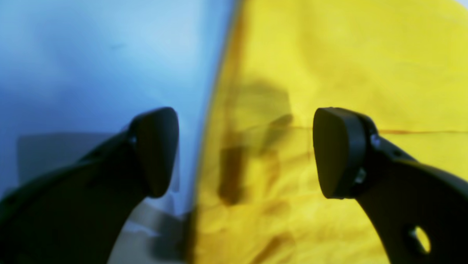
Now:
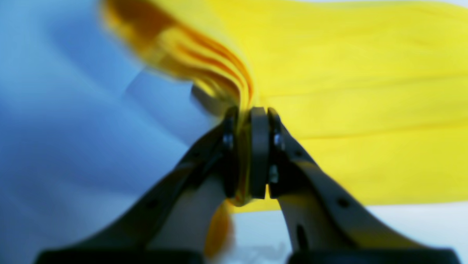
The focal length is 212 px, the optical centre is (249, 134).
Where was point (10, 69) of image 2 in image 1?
out of view
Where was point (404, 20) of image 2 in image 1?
out of view
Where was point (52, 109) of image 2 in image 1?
out of view
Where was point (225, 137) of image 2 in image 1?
on the gripper
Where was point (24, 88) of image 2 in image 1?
out of view
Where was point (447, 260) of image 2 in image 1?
on the gripper
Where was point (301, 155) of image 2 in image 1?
on the gripper
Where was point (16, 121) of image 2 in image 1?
out of view
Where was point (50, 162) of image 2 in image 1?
out of view
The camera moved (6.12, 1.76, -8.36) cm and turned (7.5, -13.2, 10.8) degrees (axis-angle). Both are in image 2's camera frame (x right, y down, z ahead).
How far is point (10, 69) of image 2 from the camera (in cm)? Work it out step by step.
In image 1: out of view, so can't triangulate
Estimated depth ~ 20.7 cm
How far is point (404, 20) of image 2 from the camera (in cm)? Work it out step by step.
In image 1: out of view, so can't triangulate
Estimated depth ~ 18.9 cm
